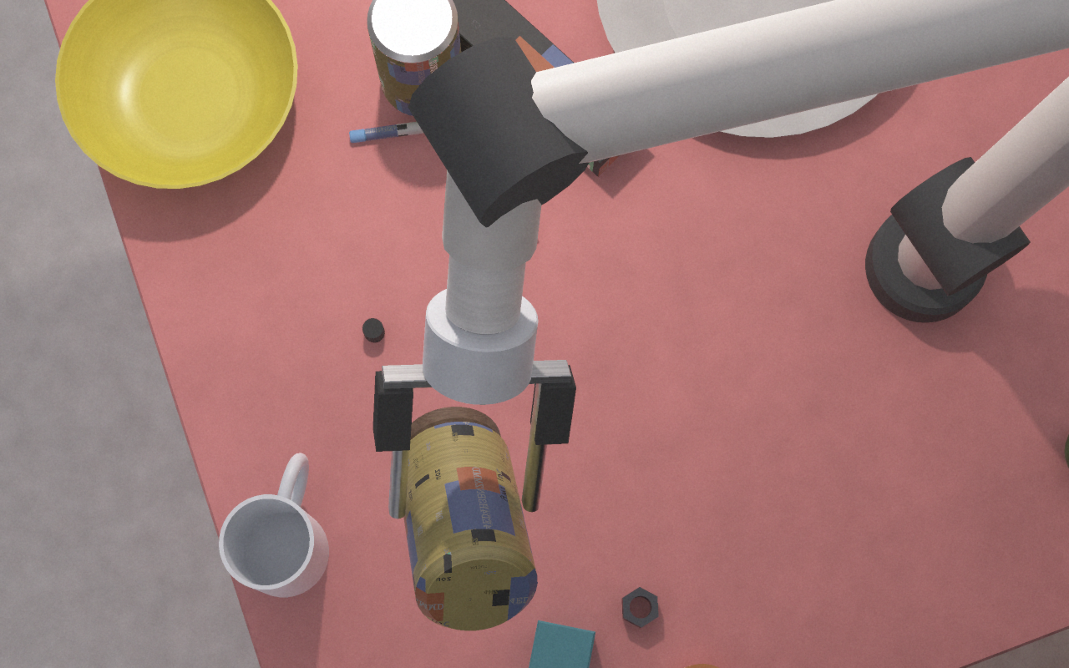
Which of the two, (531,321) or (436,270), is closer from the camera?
(531,321)

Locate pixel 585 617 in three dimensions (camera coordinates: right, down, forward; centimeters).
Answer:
(3.7, 21.0, 121.4)

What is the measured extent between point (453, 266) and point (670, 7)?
501 millimetres

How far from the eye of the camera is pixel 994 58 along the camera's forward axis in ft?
2.73

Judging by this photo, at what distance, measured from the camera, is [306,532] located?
4.012 ft

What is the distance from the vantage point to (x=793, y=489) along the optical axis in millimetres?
1236

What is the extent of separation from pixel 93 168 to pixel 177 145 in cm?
98.9

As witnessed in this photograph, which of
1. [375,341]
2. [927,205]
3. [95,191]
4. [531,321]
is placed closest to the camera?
[531,321]

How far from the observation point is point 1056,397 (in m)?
1.25

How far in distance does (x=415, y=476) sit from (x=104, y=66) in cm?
48.3

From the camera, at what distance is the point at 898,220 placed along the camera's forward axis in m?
1.17

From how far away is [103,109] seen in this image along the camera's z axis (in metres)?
1.28

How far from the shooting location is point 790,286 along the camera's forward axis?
50.00 inches

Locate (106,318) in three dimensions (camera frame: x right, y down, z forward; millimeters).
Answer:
(-568, -21, 2176)

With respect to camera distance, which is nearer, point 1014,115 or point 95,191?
point 1014,115

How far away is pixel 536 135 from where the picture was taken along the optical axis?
82.1 cm

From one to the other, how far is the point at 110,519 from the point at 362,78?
101.3 cm
